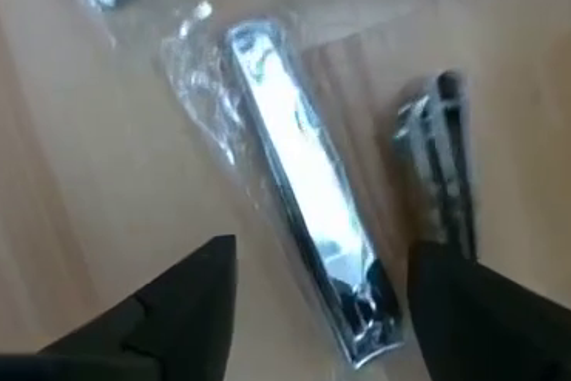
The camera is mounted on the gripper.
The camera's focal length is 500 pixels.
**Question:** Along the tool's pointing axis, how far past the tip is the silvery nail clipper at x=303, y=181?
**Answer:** 0.7cm

